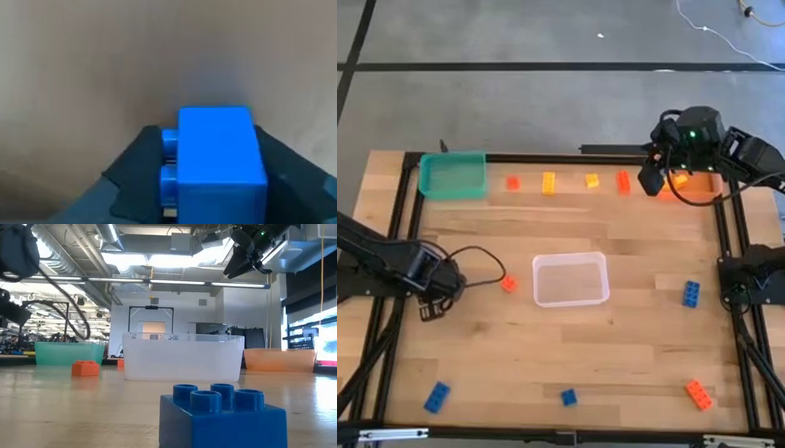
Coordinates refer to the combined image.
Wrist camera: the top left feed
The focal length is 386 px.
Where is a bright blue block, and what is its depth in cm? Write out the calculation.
Location: (220, 184)
Edge pixels: (178, 195), (265, 195)
Size in pixels = 265 − 178 = 87 px
Physical size ≈ 1.7 cm
Depth = focal length × physical size ÷ size in pixels = 386 × 1.7 ÷ 87 = 7.5 cm
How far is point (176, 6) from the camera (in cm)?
9.6
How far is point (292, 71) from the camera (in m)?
0.103
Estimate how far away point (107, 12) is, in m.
0.097
